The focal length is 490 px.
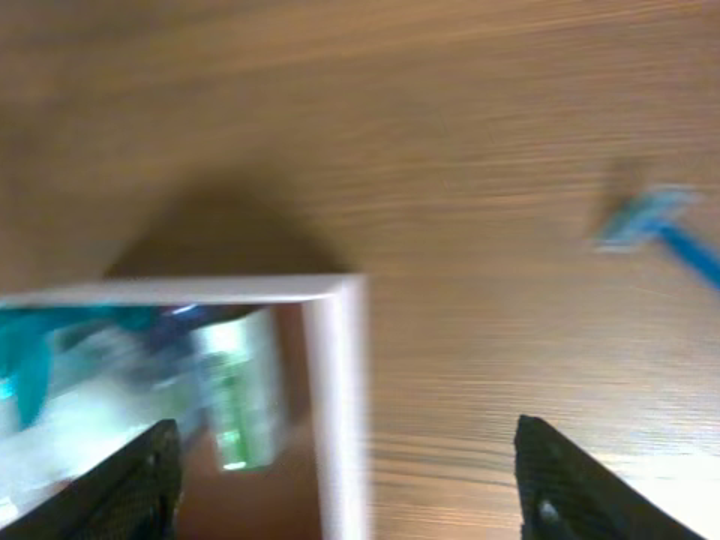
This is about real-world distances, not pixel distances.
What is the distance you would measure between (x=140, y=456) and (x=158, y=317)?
0.673 ft

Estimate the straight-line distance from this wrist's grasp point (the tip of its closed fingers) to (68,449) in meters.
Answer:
0.17

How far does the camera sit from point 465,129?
28.8 centimetres

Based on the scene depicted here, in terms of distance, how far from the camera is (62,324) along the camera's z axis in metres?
0.24

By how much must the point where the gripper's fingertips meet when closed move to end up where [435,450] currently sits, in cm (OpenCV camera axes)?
(5.3, 8.1, 21.8)

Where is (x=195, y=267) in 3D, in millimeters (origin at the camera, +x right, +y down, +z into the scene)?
(-113, -1, 328)

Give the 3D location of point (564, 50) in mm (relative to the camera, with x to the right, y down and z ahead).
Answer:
(114, -122, 274)

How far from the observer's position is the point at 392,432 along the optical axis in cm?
31.6

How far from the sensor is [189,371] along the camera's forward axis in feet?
0.88

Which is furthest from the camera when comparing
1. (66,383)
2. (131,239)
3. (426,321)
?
(131,239)

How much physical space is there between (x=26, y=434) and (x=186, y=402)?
0.245 ft

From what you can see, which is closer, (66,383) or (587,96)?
(66,383)

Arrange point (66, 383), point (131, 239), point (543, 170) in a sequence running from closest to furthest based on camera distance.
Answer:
point (66, 383)
point (543, 170)
point (131, 239)

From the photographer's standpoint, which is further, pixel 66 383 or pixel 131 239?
pixel 131 239

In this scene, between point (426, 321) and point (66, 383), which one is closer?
point (66, 383)

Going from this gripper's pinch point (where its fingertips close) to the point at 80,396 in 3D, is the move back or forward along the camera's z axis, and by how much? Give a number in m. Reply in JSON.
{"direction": "forward", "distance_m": 0.119}

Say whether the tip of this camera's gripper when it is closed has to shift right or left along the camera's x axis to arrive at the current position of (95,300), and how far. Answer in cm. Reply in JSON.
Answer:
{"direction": "left", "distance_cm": 13.6}

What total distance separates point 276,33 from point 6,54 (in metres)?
0.21

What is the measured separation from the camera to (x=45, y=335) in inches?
9.06

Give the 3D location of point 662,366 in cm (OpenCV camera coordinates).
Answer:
(17.2, 5.5, 28.4)

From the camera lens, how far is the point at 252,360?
28.0 cm

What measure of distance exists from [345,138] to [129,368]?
0.588 feet

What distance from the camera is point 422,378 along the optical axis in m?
0.31

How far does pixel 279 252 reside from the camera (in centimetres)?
31.6

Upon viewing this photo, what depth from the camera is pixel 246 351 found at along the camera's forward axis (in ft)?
0.89

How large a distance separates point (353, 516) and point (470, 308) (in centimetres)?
13.6

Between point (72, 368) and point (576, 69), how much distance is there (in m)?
0.31
